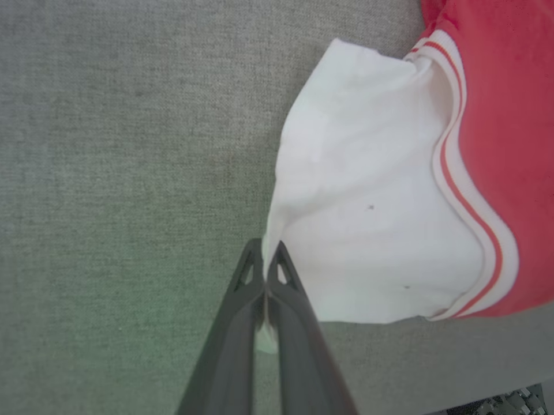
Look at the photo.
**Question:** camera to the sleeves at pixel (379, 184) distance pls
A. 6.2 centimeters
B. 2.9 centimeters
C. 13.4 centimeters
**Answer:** C. 13.4 centimeters

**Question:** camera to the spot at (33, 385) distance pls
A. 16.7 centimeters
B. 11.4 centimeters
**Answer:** B. 11.4 centimeters

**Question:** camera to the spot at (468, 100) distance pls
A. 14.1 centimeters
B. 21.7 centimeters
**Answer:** A. 14.1 centimeters

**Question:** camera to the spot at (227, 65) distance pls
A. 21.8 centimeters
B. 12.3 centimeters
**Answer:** B. 12.3 centimeters

